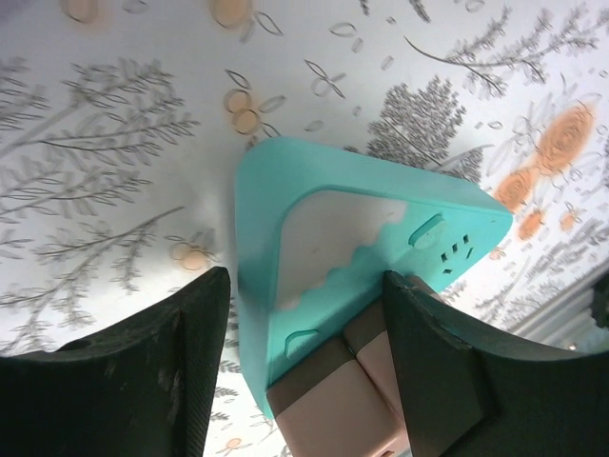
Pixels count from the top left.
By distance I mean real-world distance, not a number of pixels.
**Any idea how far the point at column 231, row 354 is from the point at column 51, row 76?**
~14.3 cm

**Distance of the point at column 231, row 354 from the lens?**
That's 19.2 cm.

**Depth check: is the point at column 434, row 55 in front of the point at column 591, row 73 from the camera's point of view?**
Yes.

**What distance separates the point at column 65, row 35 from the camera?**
Close to 10.6 cm.

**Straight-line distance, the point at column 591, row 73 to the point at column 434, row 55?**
Best guess: 10.5 cm.

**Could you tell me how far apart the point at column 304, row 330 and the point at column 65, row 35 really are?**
Around 12.2 cm.

